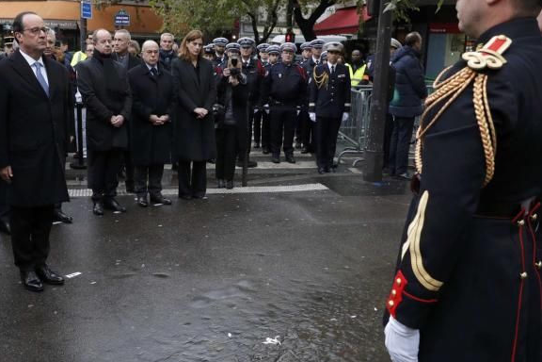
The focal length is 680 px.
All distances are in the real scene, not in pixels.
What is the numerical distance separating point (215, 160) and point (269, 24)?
1993cm

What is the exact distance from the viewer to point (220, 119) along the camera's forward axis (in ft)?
31.2

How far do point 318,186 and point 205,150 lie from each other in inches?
75.9

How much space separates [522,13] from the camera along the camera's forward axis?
7.43ft

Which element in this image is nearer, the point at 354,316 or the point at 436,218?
the point at 436,218

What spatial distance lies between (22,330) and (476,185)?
3658 millimetres

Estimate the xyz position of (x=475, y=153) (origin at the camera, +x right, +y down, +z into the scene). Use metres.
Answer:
(0.61, -0.08, 2.08)

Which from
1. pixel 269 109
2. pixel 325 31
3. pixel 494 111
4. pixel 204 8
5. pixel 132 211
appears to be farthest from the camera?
pixel 325 31

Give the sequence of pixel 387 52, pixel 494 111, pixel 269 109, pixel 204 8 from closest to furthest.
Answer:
pixel 494 111 → pixel 387 52 → pixel 269 109 → pixel 204 8

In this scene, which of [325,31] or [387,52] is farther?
[325,31]

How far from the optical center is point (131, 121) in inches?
334

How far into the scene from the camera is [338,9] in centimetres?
3188

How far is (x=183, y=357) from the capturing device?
4.34m

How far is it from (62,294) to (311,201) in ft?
13.7

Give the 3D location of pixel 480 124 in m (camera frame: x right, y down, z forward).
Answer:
(0.62, -0.17, 2.08)

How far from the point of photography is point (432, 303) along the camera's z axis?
2.20 metres

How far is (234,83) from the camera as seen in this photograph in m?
9.54

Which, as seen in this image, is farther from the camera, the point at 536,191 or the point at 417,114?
the point at 417,114

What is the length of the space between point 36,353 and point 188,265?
6.70ft

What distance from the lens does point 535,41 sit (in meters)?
2.25

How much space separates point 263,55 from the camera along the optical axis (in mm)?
13801

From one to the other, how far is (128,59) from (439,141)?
23.9ft

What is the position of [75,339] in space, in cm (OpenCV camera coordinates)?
(-133, 108, 457)
